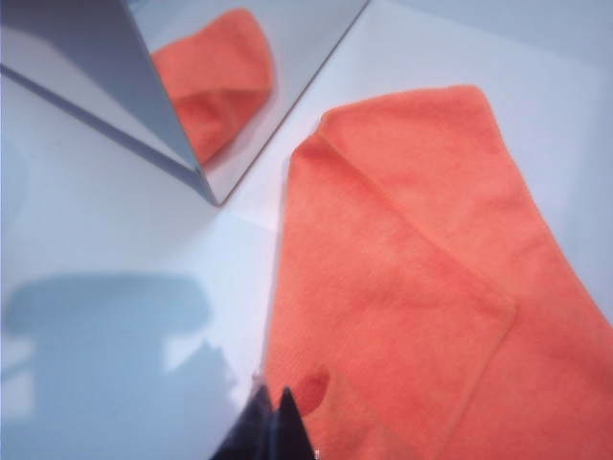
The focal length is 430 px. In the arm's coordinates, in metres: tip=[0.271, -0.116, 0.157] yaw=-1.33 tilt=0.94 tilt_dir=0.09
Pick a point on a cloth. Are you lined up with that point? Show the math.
Cloth: at (439, 333)
Going straight down, the gripper lands at: (241, 414)
Offset right in the image ≈ 0.100 m
Offset up in the image ≈ 0.042 m
Image right, in the arm's axes = (cos(yaw), sin(yaw)) = (cos(-1.33), sin(-1.33)) = (0.238, -0.971)
Image up, in the arm's axes = (-sin(yaw), cos(yaw)) = (0.971, 0.238)
Move = offset right × image right + offset up × image up = 0.100 × (0.238, -0.971) + 0.042 × (0.971, 0.238) = (0.065, -0.087) m
Goal = tip + move = (0.271, -0.116) + (0.065, -0.087) = (0.336, -0.203) m
Distance to move = √(0.065² + (-0.087)²) = 0.109 m
Lined up (within 0.02 m)? 0.109 ≥ 0.02, so no
